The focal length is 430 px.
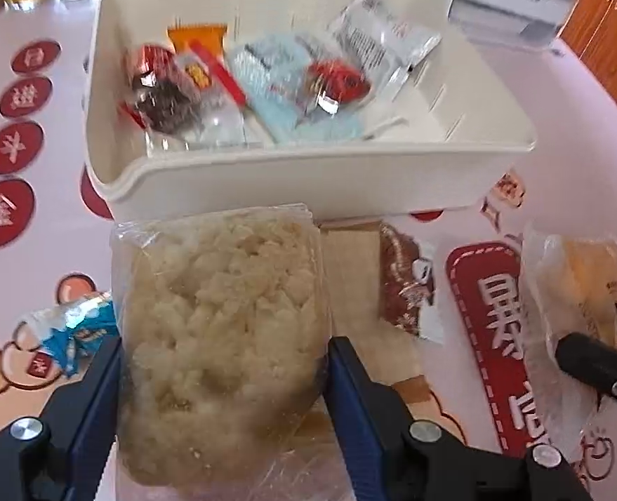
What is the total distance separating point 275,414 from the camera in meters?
0.097

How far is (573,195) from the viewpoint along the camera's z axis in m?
0.409

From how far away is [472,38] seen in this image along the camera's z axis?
0.524 meters

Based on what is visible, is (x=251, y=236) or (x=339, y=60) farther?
(x=339, y=60)

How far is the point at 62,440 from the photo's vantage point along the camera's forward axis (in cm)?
6.5

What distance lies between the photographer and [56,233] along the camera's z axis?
260 mm

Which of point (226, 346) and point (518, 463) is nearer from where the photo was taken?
point (518, 463)

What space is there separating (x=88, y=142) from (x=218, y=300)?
6.09 inches

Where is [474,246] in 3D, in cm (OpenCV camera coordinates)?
(13.7, -0.2, 33.6)

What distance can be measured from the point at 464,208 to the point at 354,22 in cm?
19.7

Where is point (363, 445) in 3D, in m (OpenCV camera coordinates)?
(0.013, 0.040, 0.084)

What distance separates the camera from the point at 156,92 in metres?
0.310

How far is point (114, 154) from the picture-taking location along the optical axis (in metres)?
0.259

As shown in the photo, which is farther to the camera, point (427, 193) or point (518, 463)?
point (427, 193)

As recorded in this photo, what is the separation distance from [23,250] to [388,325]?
247mm

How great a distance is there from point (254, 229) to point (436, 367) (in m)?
0.205

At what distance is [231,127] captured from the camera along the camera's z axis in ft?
1.015

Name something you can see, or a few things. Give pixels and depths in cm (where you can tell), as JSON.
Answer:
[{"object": "small blue wrapper", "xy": [72, 328], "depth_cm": 20.5}, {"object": "crumbly beige pack", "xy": [222, 332], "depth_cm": 10.1}, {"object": "brown pack", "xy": [404, 290], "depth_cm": 26.9}, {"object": "puff pack", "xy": [587, 290]}, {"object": "red pack", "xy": [336, 81], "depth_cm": 31.3}, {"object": "white bin", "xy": [313, 177], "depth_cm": 25.2}]
